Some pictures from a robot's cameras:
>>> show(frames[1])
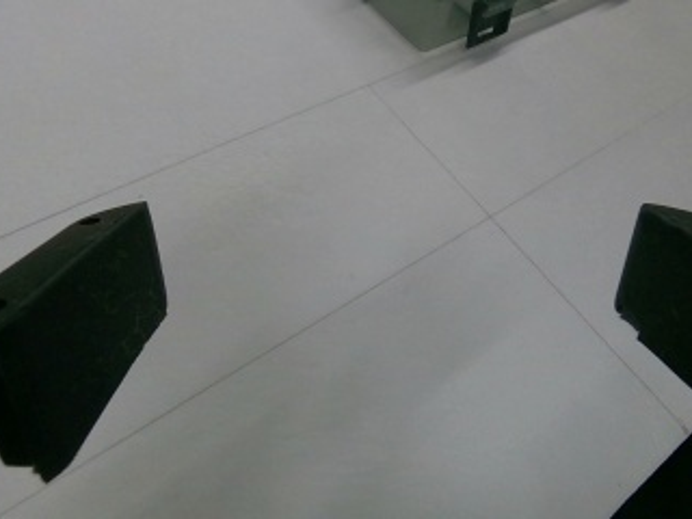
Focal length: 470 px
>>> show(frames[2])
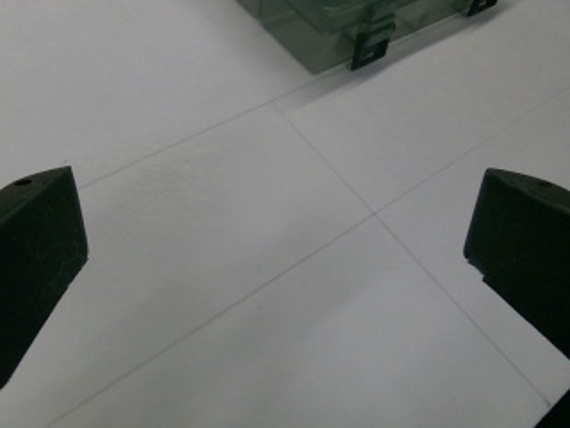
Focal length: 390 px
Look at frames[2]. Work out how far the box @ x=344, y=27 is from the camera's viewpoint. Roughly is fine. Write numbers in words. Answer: Two hundred twenty-two millimetres.
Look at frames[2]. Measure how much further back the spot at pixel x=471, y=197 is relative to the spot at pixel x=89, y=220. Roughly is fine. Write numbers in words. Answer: Forty-one millimetres.
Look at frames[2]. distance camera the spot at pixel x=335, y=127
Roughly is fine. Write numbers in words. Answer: Two hundred thirty-two millimetres.
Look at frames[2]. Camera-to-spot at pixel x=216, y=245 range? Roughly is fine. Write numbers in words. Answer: One hundred eighty-three millimetres.
